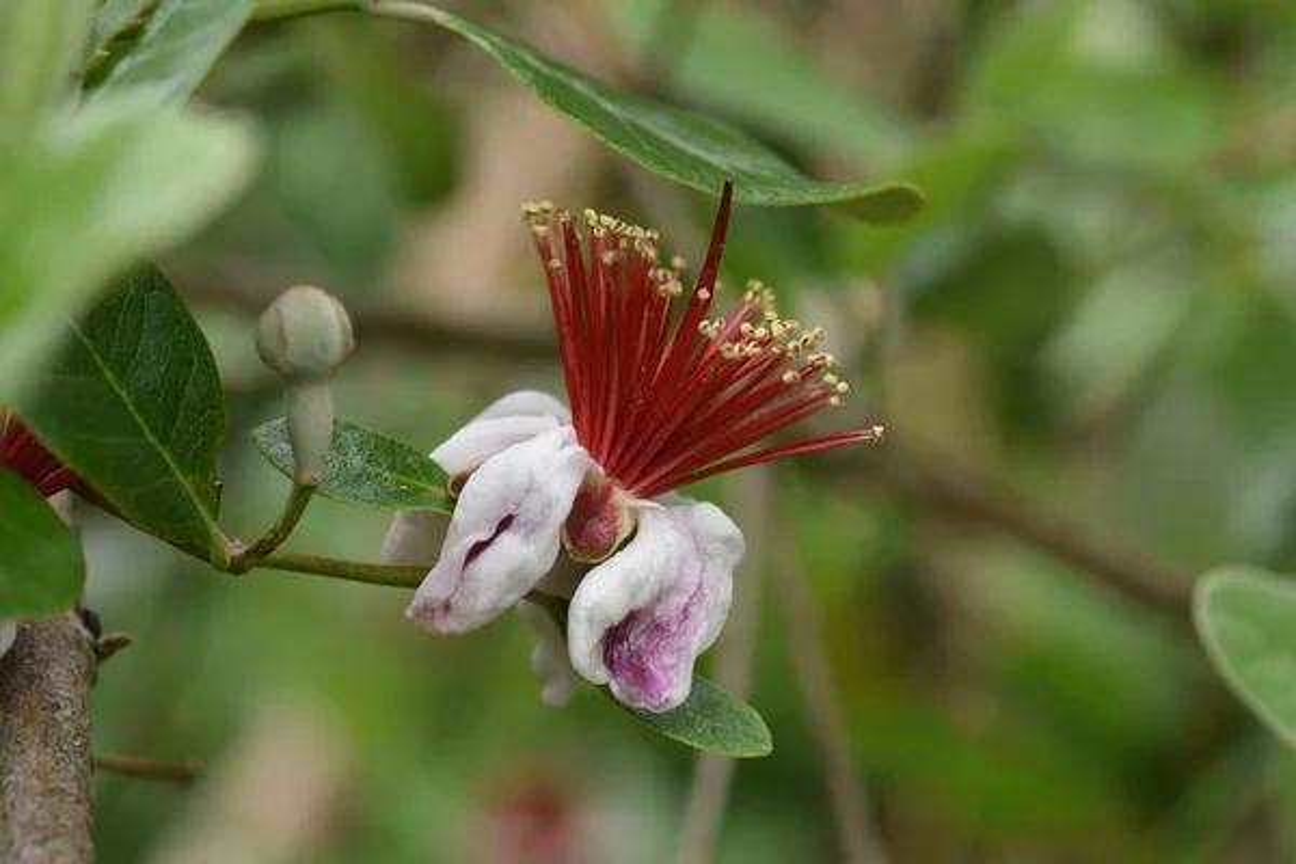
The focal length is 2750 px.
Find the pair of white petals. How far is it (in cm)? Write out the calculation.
Pixel: (521, 551)
Edge pixels: (435, 456), (707, 646)
Span in the image = √((707 − 435)² + (646 − 456)²) = 332 px
Real span ≈ 2.4 cm
Distance = focal length × real span ÷ span in the image = 2750 × 2.4 ÷ 332 = 19.9 cm
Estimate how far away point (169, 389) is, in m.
0.197
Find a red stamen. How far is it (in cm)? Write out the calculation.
Pixel: (679, 363)
Edge pixels: (523, 212), (795, 454)
Span in the image = √((795 − 523)² + (454 − 212)²) = 364 px
Real span ≈ 2.9 cm
Distance = focal length × real span ÷ span in the image = 2750 × 2.9 ÷ 364 = 21.9 cm
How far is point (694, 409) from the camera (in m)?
0.216
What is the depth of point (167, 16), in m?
0.199
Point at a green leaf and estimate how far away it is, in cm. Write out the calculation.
Pixel: (139, 411)
Edge pixels: (106, 294), (180, 547)
Span in the image = √((180 − 106)² + (547 − 294)²) = 264 px
Real span ≈ 1.9 cm
Distance = focal length × real span ÷ span in the image = 2750 × 1.9 ÷ 264 = 19.8 cm
